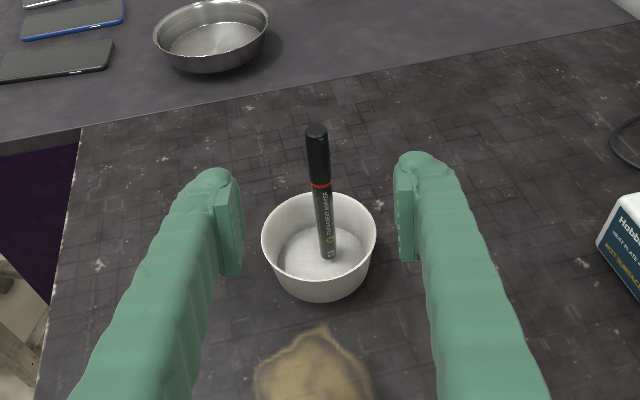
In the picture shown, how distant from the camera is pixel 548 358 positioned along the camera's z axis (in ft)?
1.164

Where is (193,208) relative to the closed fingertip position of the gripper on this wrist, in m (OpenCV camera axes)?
(-0.050, 0.001, -0.032)

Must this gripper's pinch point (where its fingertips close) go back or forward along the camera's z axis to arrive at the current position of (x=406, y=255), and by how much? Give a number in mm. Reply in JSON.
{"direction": "back", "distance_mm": 31}

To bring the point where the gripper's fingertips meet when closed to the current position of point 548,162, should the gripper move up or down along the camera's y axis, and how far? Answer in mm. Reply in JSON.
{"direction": "up", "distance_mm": 39}

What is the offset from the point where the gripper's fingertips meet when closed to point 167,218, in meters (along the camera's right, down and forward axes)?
(-0.058, 0.005, -0.043)

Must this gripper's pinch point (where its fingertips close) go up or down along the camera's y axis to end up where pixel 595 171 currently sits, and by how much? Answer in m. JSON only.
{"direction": "up", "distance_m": 0.029}

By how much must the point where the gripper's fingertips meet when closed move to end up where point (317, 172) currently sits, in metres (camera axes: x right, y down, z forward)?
(-0.001, -0.021, 0.112)

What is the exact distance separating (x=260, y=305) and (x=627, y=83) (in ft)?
1.575

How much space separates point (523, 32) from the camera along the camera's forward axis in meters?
0.654

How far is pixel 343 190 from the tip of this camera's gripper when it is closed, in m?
0.250

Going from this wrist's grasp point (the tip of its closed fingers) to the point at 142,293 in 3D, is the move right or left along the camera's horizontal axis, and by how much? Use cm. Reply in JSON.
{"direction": "left", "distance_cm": 4.7}

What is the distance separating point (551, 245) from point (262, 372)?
26.0 centimetres

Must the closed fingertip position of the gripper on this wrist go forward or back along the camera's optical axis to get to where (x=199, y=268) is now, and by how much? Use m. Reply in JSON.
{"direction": "back", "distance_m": 0.074}

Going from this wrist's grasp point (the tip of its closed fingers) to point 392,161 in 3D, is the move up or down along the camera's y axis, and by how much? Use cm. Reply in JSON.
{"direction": "up", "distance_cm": 4.1}

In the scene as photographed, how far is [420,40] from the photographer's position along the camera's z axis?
65.9 centimetres

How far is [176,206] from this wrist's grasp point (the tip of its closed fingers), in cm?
6.5

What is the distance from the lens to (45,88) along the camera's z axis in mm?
648

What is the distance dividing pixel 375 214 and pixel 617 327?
0.683 ft

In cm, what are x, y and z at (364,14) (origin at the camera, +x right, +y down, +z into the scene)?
(6.4, -26.8, 71.9)

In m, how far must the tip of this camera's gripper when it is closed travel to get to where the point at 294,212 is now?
0.201
